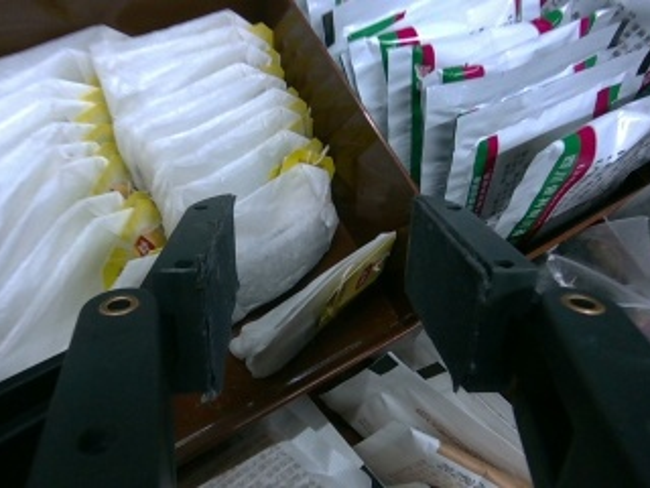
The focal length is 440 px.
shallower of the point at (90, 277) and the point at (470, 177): the point at (90, 277)
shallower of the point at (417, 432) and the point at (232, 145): the point at (417, 432)
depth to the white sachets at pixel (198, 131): 12.8 centimeters
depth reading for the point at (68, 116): 12.4 centimeters
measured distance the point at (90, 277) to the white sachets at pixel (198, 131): 5.1 centimeters
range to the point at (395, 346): 10.8 centimeters
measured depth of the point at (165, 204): 12.2 centimeters
